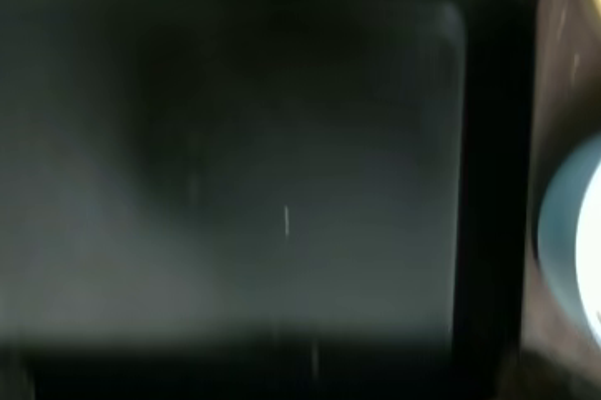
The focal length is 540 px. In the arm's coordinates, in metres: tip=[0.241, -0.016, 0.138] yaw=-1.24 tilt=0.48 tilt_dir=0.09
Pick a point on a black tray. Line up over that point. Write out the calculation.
Black tray: pixel (168, 166)
Spot straight below the gripper: (216, 266)
Error right in the picture ≈ -0.022 m
Error up in the picture ≈ 0.044 m
Picture right, in the arm's axes = (cos(yaw), sin(yaw)) = (cos(-1.24), sin(-1.24)) = (0.325, -0.946)
Picture up, in the arm's axes = (-sin(yaw), cos(yaw)) = (0.946, 0.325)
Move = error right × picture right + error up × picture up = -0.022 × (0.325, -0.946) + 0.044 × (0.946, 0.325) = (0.034, 0.035) m
Goal = tip + move = (0.241, -0.016) + (0.034, 0.035) = (0.275, 0.019) m
Length of the move = √(0.034² + 0.035²) = 0.049 m
Already lined up (within 0.02 m)? 0.049 ≥ 0.02, so no
